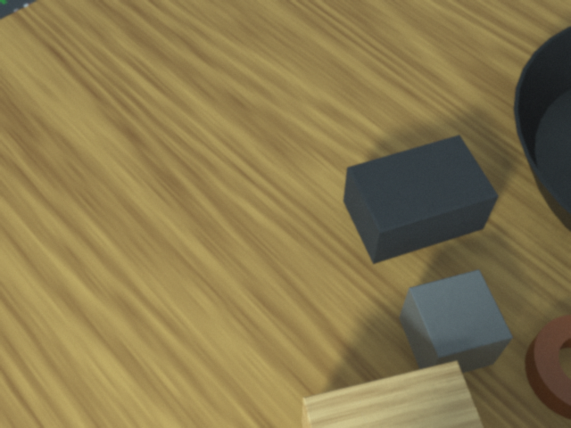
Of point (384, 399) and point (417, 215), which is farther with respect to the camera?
point (417, 215)

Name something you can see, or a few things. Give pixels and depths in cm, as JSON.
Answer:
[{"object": "block", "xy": [454, 323], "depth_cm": 37.5}]

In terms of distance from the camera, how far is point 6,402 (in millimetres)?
398

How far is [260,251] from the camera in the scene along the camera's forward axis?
0.453 meters

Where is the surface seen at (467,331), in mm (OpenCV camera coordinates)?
(103, 66, 372)

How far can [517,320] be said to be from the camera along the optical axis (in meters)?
0.424

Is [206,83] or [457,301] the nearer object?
[457,301]

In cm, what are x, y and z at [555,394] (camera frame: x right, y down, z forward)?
(15.4, 10.3, 37.8)

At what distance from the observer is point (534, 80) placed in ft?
1.618

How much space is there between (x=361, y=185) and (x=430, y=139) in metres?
0.104

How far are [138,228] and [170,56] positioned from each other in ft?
0.558

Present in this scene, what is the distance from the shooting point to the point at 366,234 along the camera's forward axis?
44.0 cm

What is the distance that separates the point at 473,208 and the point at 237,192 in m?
0.165

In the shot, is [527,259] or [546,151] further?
[546,151]

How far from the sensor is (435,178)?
431 mm

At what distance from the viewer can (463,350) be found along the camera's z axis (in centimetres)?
36.6

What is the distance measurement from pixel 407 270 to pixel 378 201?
5.5cm

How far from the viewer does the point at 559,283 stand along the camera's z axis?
0.438 metres
